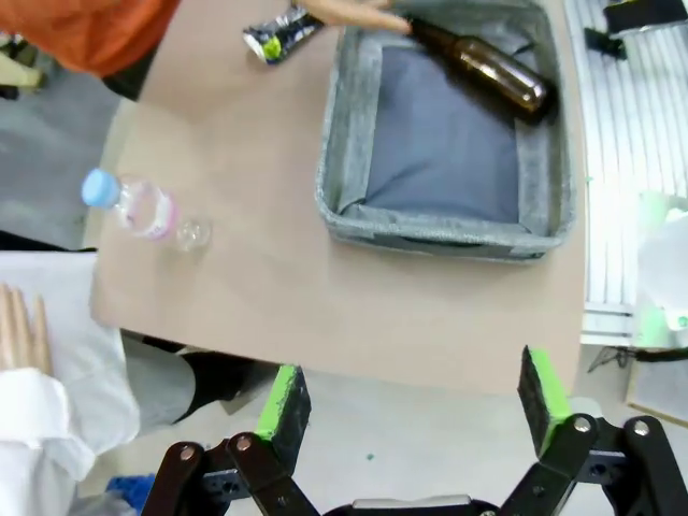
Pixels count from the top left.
Determine whether the dark can seen at x=282, y=26 is located at a distance greater than 0.8 meters from the camera. (yes/no) -> No.
What is the distance between the camera and the spot at pixel x=330, y=143? I need it in metres. -> 0.333 meters.
Which is at less depth: the spot at pixel x=63, y=472 or the spot at pixel x=441, y=103? -> The spot at pixel x=63, y=472.
Can you estimate how far the spot at pixel x=157, y=99 is from the dark can seen at x=282, y=26? I need it in metres. -> 0.211 meters.
What depth would a depth sensor at the camera report for the spot at pixel x=584, y=72? I need it in metres. -> 0.516 meters.
How far does the camera sit from the spot at pixel x=157, y=99? I need it in metres. -> 0.485 meters.
How far into the scene is the spot at pixel x=256, y=335, counting from the camera? I need it in metres. -> 0.410 meters.
Depth of the spot at pixel x=491, y=37 from the viewer? I need it in metres. -> 0.385 meters.
